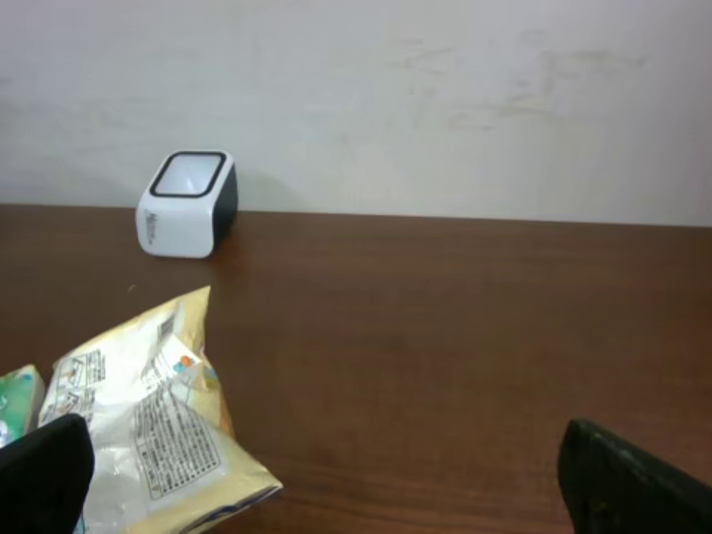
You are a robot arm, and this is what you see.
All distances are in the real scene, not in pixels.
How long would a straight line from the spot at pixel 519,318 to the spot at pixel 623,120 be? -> around 27.9 centimeters
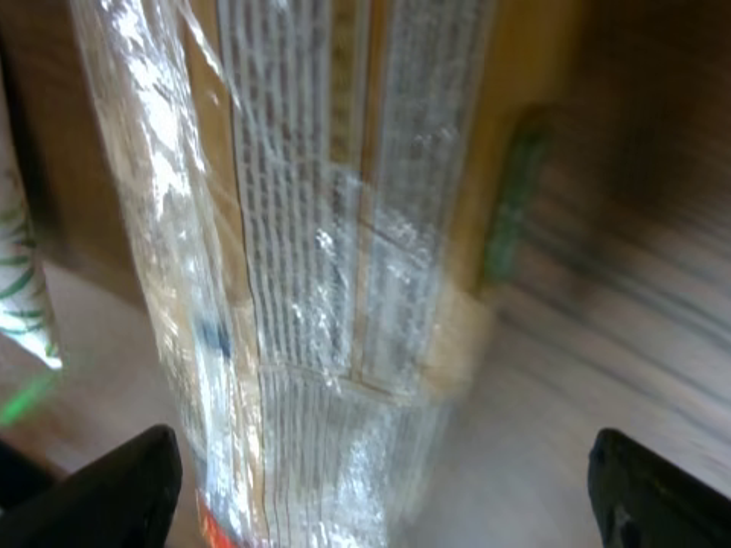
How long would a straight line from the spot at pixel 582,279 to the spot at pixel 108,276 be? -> around 15.9 centimeters
